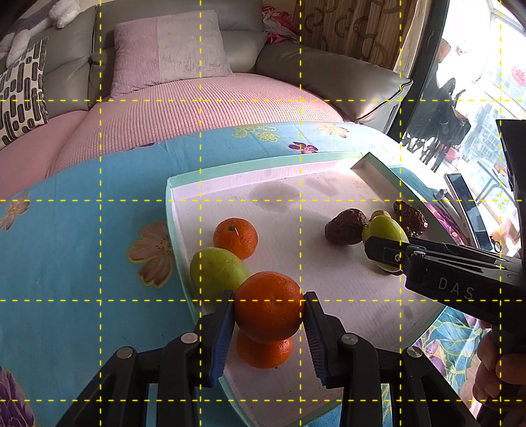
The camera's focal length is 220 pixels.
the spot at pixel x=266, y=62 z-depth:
0.779 meters
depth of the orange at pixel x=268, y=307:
0.097 meters
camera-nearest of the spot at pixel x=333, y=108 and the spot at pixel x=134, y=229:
The spot at pixel x=134, y=229
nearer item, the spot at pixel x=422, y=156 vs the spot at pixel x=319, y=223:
The spot at pixel x=319, y=223
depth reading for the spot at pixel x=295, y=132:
0.379 meters
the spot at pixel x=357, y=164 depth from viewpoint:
0.320 meters
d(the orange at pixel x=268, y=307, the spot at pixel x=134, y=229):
0.168 meters
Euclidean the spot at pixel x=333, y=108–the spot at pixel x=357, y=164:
0.335 meters
